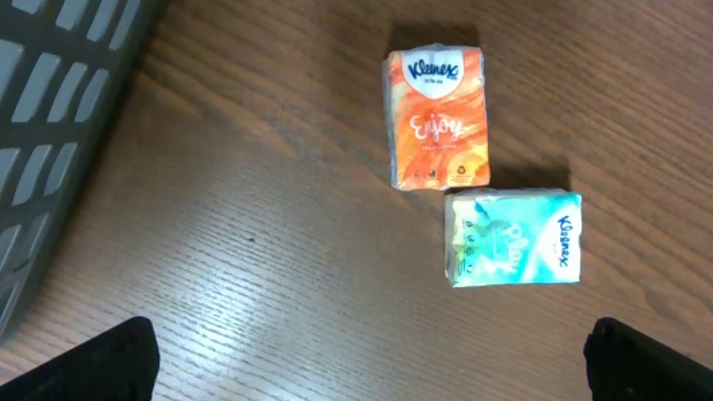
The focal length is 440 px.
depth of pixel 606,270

27.5 cm

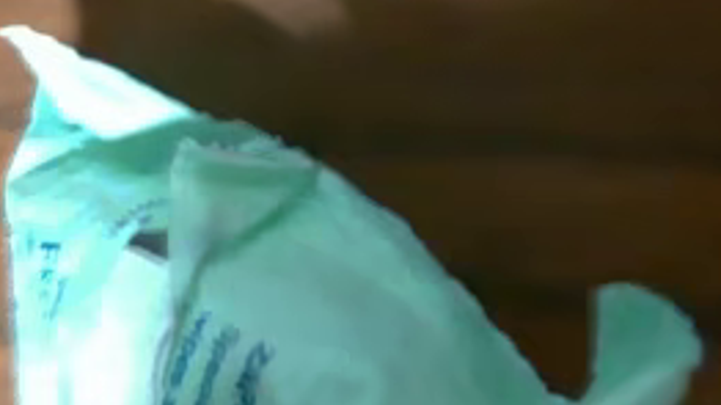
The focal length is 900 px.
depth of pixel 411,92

9.1 cm

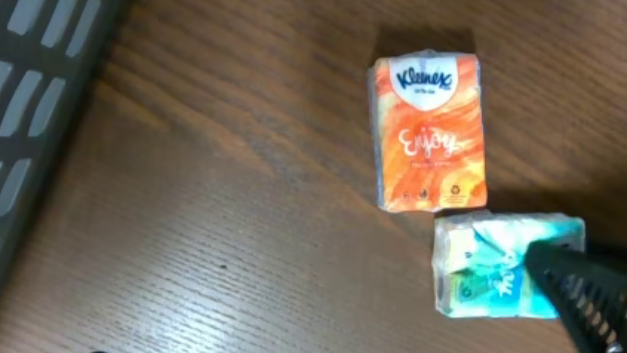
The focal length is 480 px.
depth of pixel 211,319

26.0 cm

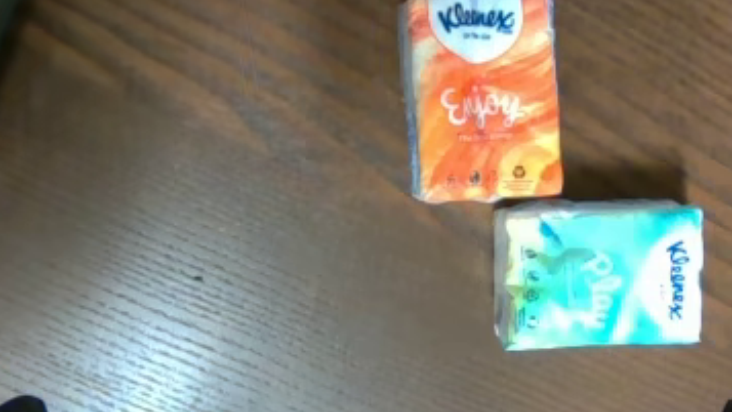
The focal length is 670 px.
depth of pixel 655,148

26.6 cm

